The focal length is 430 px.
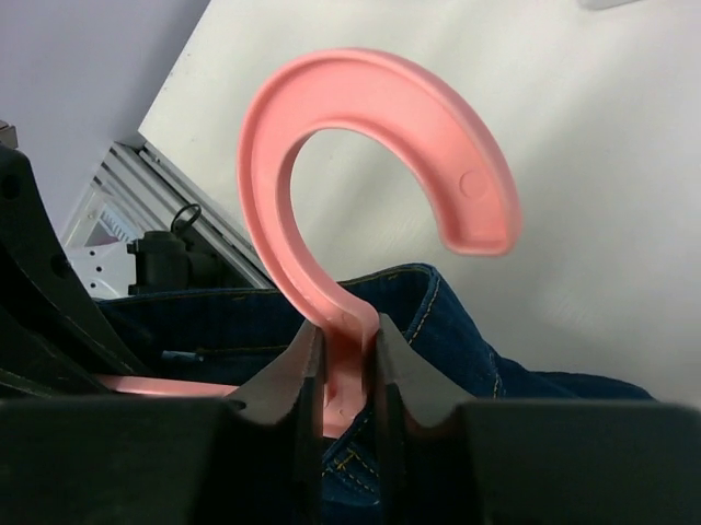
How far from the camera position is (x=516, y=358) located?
1.518ft

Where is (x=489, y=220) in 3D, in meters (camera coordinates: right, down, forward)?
(0.030, -0.011, 0.097)

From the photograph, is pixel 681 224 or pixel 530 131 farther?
pixel 530 131

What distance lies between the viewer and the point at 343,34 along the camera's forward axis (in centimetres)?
56.9

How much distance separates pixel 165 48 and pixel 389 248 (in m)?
0.51

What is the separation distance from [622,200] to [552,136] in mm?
99

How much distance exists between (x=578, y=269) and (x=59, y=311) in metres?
0.45

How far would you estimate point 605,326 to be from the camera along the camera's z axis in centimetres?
43.2

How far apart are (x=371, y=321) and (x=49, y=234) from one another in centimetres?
11.8

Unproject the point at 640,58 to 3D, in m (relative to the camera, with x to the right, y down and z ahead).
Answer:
(0.291, -0.213, 0.432)

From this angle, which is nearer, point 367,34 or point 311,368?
point 311,368

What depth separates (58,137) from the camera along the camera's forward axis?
0.65m

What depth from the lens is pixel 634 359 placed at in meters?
0.42

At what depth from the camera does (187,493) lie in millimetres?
31

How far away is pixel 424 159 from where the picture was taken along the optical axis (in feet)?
0.30

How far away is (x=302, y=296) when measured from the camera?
0.415 feet

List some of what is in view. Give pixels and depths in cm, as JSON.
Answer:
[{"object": "pink stem", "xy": [343, 350], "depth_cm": 13.1}, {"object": "hook", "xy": [372, 71], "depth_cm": 8.8}]

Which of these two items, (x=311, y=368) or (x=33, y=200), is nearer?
(x=311, y=368)
